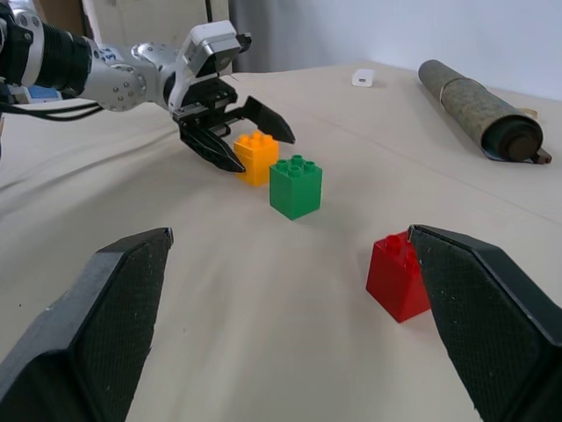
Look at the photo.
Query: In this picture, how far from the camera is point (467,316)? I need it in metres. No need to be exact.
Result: 0.07
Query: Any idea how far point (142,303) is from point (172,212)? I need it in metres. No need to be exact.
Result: 0.23
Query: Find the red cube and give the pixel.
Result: (400,273)
